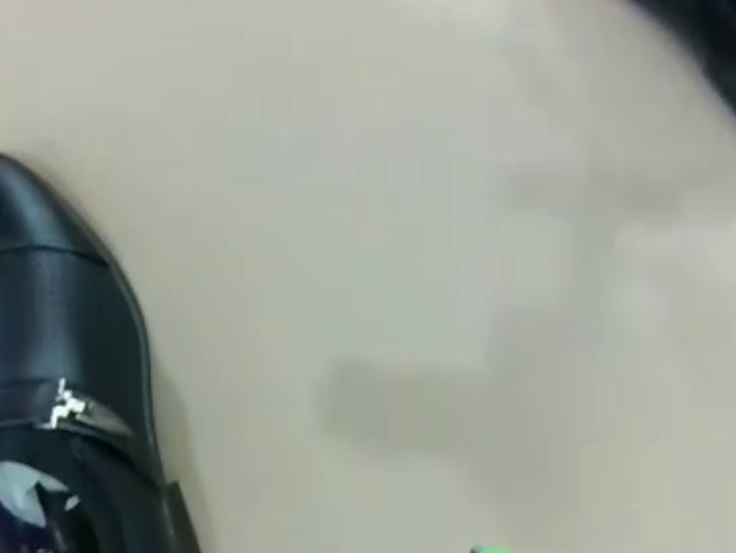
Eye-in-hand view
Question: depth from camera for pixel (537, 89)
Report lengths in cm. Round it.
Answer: 34 cm

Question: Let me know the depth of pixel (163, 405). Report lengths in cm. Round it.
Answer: 36 cm

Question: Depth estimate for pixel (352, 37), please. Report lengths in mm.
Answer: 353 mm

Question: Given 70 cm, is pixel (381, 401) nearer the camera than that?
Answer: Yes

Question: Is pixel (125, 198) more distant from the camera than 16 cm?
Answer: Yes

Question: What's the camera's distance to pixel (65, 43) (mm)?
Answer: 373 mm

